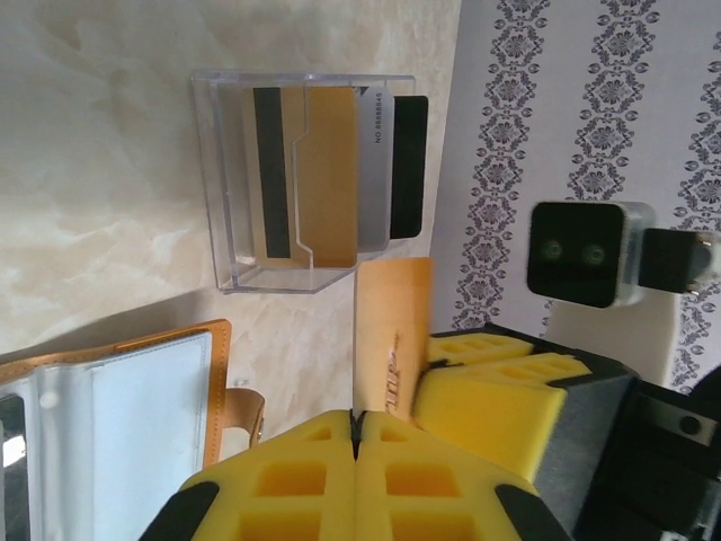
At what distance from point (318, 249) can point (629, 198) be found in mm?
539

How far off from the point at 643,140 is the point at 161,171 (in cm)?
62.4

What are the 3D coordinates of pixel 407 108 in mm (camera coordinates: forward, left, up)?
(250, -31, 93)

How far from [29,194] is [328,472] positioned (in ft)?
0.431

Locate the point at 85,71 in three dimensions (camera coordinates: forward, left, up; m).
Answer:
(0.146, 0.089, 0.067)

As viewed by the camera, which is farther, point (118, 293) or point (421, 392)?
point (118, 293)

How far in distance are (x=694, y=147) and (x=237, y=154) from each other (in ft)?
1.984

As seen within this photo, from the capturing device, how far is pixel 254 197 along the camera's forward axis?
0.749ft

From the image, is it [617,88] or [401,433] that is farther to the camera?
[617,88]

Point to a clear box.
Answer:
(214, 180)

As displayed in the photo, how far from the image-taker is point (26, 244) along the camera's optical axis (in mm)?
138

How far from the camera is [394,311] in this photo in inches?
4.39

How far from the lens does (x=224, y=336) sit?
0.685 ft

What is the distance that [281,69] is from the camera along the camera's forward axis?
0.802ft

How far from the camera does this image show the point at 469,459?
0.071m

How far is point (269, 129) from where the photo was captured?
0.697ft

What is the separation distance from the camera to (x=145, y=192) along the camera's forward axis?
0.177 metres

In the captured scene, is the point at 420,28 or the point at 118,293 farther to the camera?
the point at 420,28
